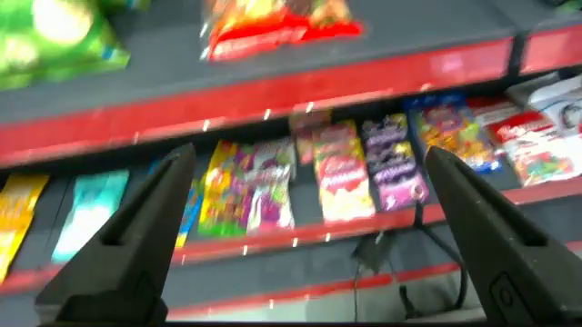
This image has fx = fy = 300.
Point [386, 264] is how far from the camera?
99.7 cm
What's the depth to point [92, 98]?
33.7 cm
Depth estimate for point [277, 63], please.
32.8 cm
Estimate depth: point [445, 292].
102.2 cm
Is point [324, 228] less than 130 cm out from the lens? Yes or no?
yes
